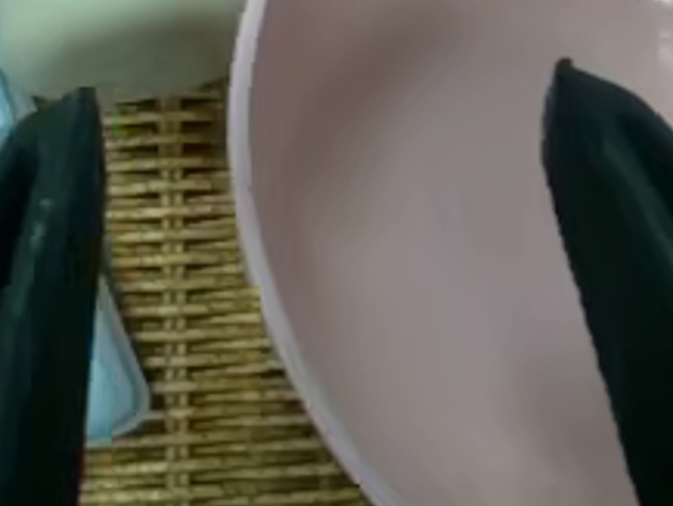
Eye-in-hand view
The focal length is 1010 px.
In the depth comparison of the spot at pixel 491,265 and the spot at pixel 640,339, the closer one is the spot at pixel 640,339.
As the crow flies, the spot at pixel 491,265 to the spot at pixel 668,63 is 5.7 centimetres.
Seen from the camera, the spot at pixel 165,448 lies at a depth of 20.9 centimetres.
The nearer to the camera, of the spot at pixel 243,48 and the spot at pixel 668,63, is the spot at pixel 243,48.
